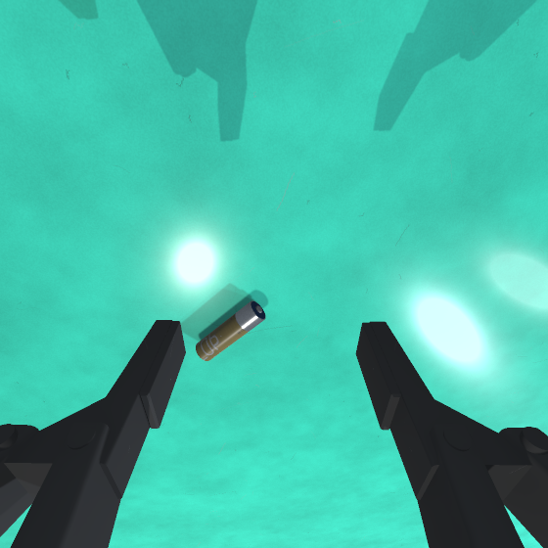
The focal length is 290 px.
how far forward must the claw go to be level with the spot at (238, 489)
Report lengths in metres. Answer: 0.092 metres.
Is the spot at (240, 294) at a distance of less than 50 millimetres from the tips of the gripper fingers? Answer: No.
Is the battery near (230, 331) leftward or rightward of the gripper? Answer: That's left.
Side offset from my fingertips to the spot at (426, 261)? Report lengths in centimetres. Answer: Probably 9.5 centimetres right.
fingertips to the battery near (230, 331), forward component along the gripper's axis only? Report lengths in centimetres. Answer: That'd be 6.9 centimetres.
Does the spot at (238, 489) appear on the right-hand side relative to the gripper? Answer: No.
